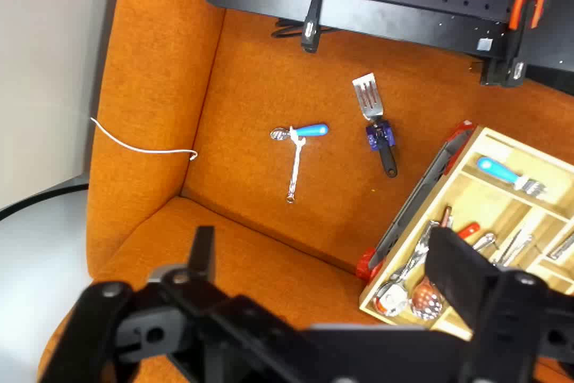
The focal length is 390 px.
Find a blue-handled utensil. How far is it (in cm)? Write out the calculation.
Pixel: (497, 169)
Endpoints: (477, 161), (543, 193)
Apparent size = √((543 − 477)² + (193 − 161)²) = 73 px
Real size ≈ 13.4 cm
Depth = focal length × real size / apparent size = 390 × 13.4 / 73 = 71.6 cm
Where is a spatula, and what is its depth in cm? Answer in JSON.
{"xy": [374, 114], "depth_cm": 86.0}
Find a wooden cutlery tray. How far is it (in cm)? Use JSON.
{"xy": [484, 199], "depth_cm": 76.2}
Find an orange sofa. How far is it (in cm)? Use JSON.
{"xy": [241, 90], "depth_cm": 92.5}
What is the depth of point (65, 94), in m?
0.842
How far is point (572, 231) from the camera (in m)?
0.727
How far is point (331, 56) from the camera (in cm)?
85.1
